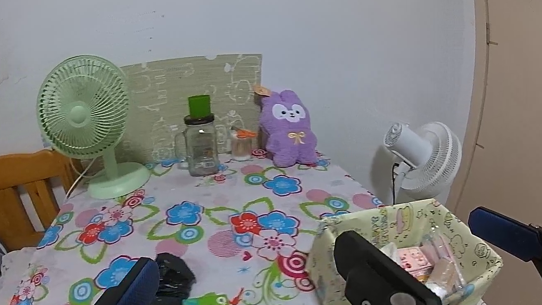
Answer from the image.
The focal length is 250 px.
Input: To guard the green lid against a sideways collision with the purple plush, on which side of the green lid should a bumper go, left or right?
A: right
B: left
Output: A
Input: Rotate this picture by 180°. Which side is the purple plush on relative to the green lid, right or left?
A: left
B: right
Output: A
